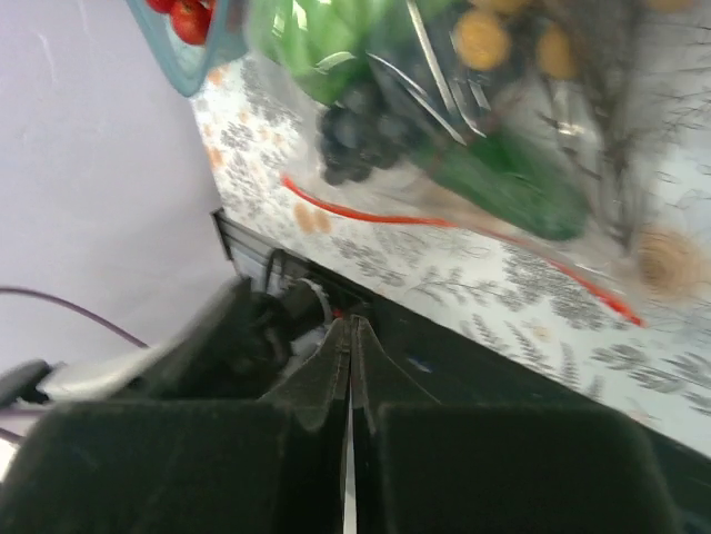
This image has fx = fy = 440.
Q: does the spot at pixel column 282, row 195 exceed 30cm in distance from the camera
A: Yes.
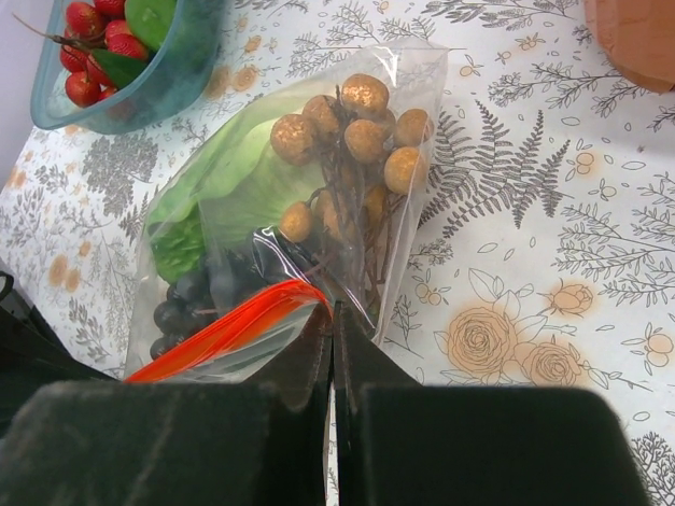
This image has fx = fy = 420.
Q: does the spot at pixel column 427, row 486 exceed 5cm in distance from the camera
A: No.
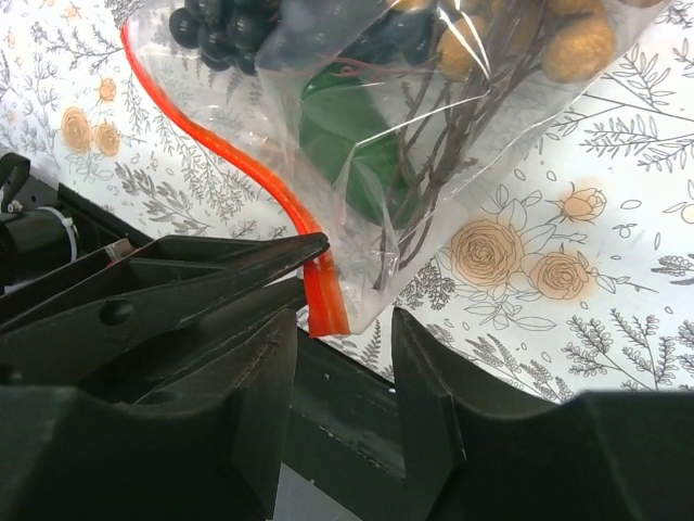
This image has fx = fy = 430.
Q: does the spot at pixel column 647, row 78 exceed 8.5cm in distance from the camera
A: Yes.
